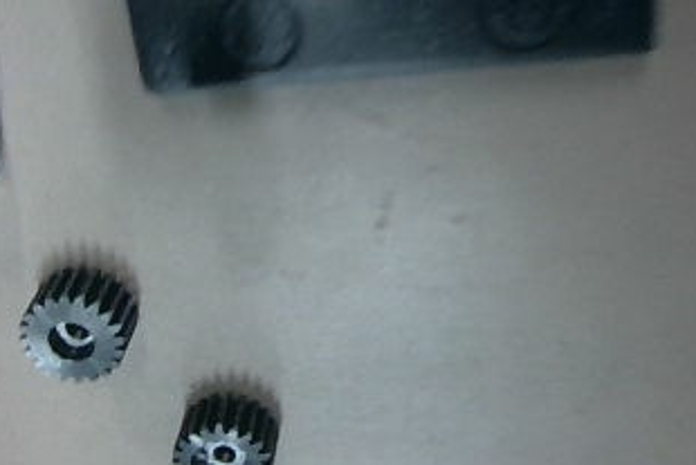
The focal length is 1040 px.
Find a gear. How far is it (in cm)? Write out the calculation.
Position in the image: (81, 317)
Edge pixels: (57, 375), (100, 272)
Size in pixels = sqrt((100 - 57)^2 + (375 - 272)^2) = 112 px
Physical size ≈ 2.6 cm
Distance = focal length * physical size / size in pixels = 1040 * 2.6 / 112 = 24.1 cm
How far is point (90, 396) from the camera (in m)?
0.254
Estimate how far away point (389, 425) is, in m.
0.251
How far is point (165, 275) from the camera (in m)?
0.238
